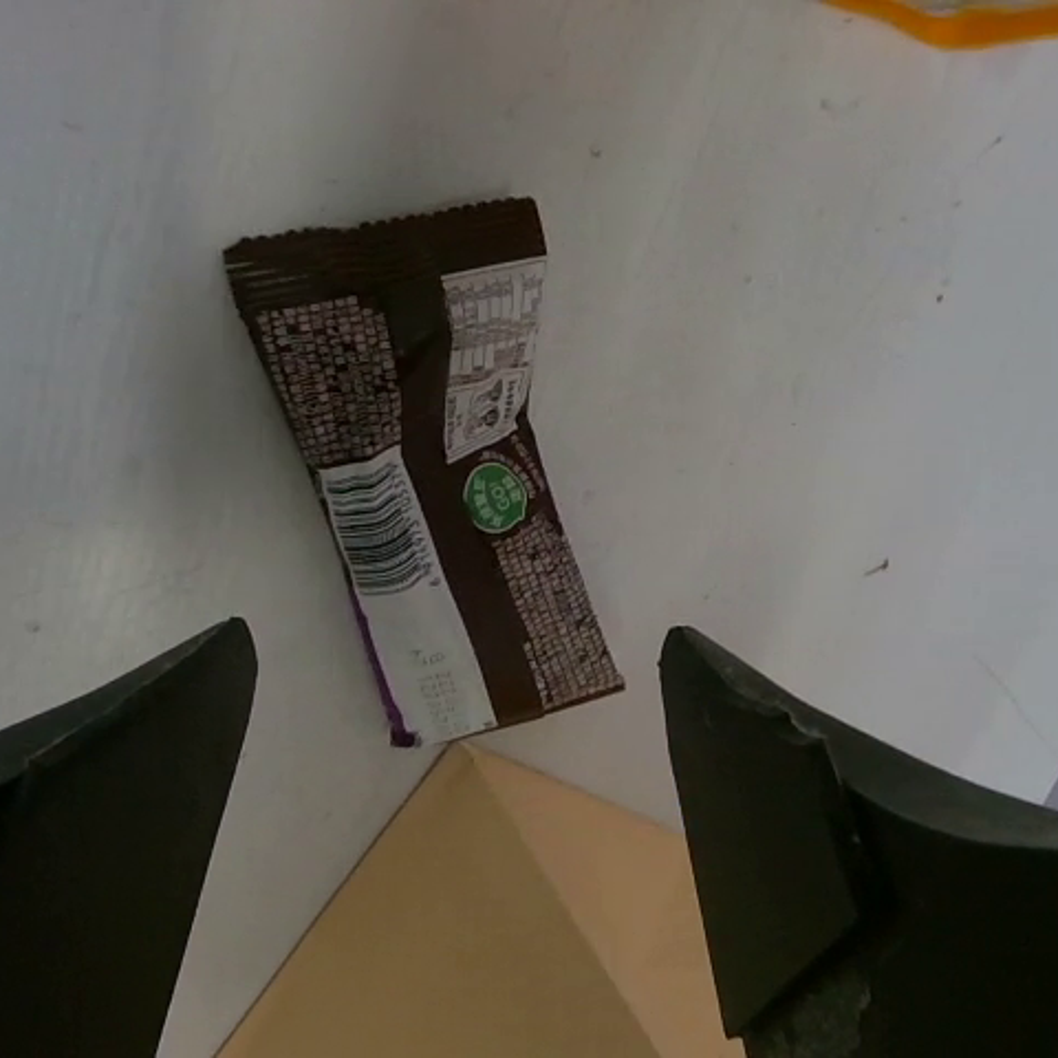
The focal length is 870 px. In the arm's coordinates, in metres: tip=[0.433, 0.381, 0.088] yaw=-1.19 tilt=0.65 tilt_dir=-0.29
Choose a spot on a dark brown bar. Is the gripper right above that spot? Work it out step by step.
Dark brown bar: at (437, 508)
Spot straight below the gripper: (381, 552)
Gap right in the image ≈ 0.013 m
Gap up in the image ≈ 0.006 m
Image right, in the arm's axes = (cos(yaw), sin(yaw)) = (cos(-1.19), sin(-1.19)) = (0.372, -0.928)
Image up, in the arm's axes = (-sin(yaw), cos(yaw)) = (0.928, 0.372)
Move = gap right * image right + gap up * image up = 0.013 * (0.372, -0.928) + 0.006 * (0.928, 0.372) = (0.010, -0.010) m
New position = tip + move = (0.433, 0.381) + (0.010, -0.010) = (0.443, 0.371) m
Length of the move = sqrt(0.010^2 + (-0.010)^2) = 0.014 m
Lined up (within 0.02 m)? 0.014 < 0.02, so yes
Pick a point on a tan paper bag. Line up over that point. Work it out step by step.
Tan paper bag: at (492, 929)
Spot straight below the gripper: (381, 552)
Gap right in the image ≈ 0.012 m
Gap up in the image ≈ -0.083 m
Image right, in the arm's axes = (cos(yaw), sin(yaw)) = (cos(-1.19), sin(-1.19)) = (0.372, -0.928)
Image up, in the arm's axes = (-sin(yaw), cos(yaw)) = (0.928, 0.372)
Move = gap right * image right + gap up * image up = 0.012 * (0.372, -0.928) + (-0.083) * (0.928, 0.372) = (-0.073, -0.042) m
New position = tip + move = (0.433, 0.381) + (-0.073, -0.042) = (0.360, 0.339) m
Length of the move = sqrt((-0.073)^2 + (-0.042)^2) = 0.084 m
Lined up before the move (within 0.02 m)? 0.084 >= 0.02, so no
